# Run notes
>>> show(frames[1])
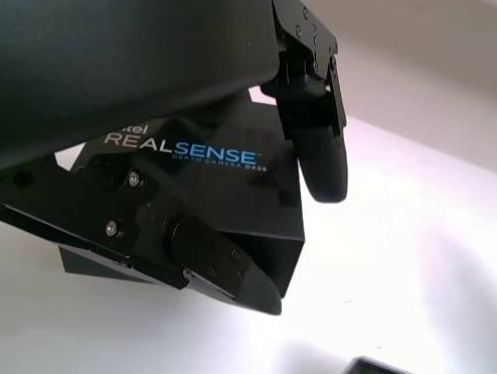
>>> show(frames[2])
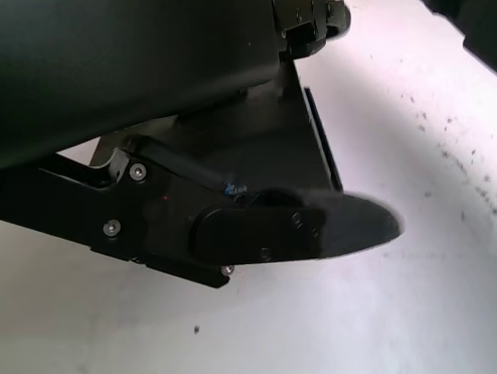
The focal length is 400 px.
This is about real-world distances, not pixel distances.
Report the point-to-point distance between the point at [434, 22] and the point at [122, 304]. 14.5 inches
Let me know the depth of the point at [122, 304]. 6.3 inches
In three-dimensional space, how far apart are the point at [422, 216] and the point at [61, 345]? 7.0 inches
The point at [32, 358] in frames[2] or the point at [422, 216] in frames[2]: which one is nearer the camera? The point at [32, 358] in frames[2]
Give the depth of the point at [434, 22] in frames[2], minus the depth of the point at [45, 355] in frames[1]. 7.0 inches
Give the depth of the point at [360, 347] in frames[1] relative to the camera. 9.0 inches
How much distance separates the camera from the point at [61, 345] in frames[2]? 5.7 inches
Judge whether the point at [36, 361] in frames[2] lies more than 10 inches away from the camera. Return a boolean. False
